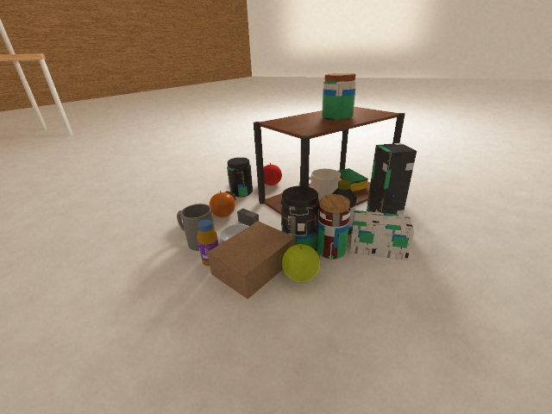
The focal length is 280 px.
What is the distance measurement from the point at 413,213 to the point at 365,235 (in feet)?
0.885

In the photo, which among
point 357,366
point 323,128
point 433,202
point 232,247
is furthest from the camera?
point 433,202

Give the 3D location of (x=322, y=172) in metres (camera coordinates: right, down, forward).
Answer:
(0.141, -0.106, 0.850)

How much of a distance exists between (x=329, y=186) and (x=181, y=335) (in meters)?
0.518

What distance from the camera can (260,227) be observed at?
0.654 metres

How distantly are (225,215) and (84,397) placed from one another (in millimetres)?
487

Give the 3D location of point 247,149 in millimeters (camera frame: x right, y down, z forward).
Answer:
(-140, -286, 1392)

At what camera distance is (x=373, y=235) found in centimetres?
61.8

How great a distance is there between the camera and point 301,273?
54.1 centimetres

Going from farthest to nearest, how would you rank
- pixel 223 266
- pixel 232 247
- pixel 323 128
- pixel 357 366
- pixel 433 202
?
pixel 433 202
pixel 323 128
pixel 232 247
pixel 223 266
pixel 357 366

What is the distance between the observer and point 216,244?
24.35 inches

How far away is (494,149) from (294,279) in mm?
1252

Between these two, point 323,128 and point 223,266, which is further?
point 323,128

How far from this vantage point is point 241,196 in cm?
92.5

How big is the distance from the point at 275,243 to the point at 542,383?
46.0 cm

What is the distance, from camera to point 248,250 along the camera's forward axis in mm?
578

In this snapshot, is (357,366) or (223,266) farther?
(223,266)

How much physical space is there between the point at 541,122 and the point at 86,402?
237.7 cm

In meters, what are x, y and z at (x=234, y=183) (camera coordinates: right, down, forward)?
(-0.136, -0.077, 0.906)

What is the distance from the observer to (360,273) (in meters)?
0.595

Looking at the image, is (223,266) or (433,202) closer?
(223,266)

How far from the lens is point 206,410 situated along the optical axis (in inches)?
14.80

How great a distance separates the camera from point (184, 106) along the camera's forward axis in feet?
8.707
